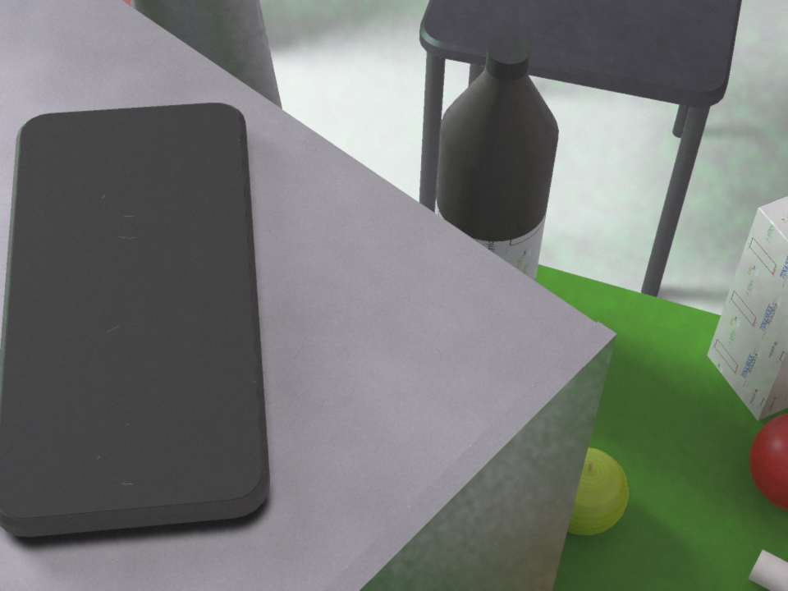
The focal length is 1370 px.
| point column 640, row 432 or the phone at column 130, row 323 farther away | point column 640, row 432 |
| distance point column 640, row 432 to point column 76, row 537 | 81.6cm |
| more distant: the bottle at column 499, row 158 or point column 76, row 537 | the bottle at column 499, row 158 |
